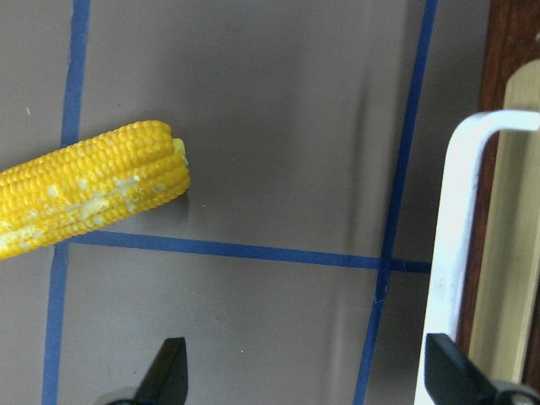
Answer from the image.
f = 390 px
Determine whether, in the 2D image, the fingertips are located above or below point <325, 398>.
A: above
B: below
A: above

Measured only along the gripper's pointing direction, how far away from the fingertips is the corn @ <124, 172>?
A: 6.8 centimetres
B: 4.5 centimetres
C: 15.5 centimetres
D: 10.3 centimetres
A: 6.8 centimetres

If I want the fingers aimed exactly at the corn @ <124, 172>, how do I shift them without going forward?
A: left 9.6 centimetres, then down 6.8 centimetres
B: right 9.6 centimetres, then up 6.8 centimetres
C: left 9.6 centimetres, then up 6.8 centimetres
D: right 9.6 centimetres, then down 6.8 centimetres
C: left 9.6 centimetres, then up 6.8 centimetres

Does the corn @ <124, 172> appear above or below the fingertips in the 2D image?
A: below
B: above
B: above

